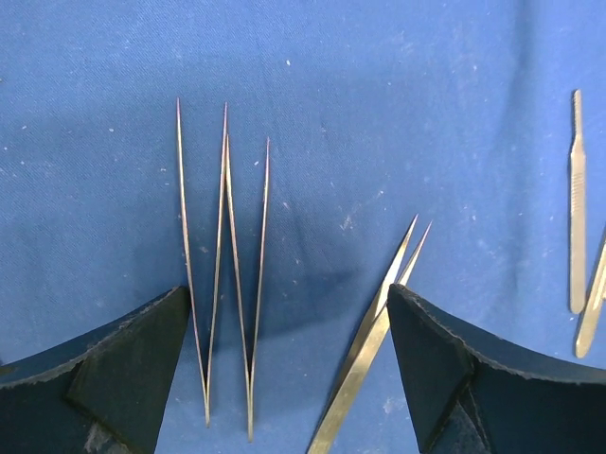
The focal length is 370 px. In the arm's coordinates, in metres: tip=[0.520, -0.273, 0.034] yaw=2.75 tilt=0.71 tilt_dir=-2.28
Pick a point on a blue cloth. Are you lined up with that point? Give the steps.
Blue cloth: at (401, 109)
Spot straight below the gripper: (283, 282)
Offset right in the image ≈ 0.052 m
Offset up in the image ≈ 0.073 m
Image right, in the arm's axes = (cos(yaw), sin(yaw)) = (cos(2.75), sin(2.75)) = (-0.924, 0.382)
Image up, in the arm's axes = (-sin(yaw), cos(yaw)) = (-0.382, -0.924)
Move = offset right × image right + offset up × image up = 0.052 × (-0.924, 0.382) + 0.073 × (-0.382, -0.924) = (-0.076, -0.048) m
New position = tip + move = (0.520, -0.273) + (-0.076, -0.048) = (0.444, -0.321) m
Length of the move = √((-0.076)² + (-0.048)²) = 0.090 m
Lined up (within 0.02 m)? 0.090 ≥ 0.02, so no
